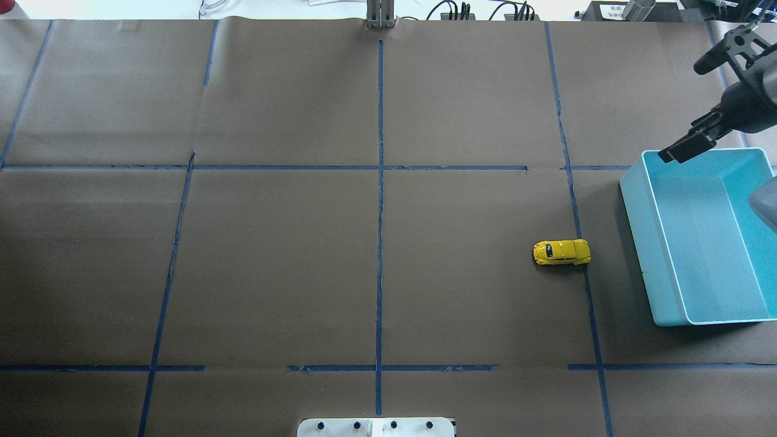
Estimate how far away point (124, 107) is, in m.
0.941
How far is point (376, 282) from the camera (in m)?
0.813
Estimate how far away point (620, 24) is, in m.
1.038
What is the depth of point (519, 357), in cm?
76.5
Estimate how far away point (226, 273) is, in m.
0.816
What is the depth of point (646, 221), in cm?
79.2
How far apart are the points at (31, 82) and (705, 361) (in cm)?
151.1
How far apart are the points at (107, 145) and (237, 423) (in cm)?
63.6
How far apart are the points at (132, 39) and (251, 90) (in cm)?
33.7
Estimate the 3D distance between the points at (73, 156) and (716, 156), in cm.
131.7
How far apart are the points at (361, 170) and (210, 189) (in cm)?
31.4
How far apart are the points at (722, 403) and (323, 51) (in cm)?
106.4
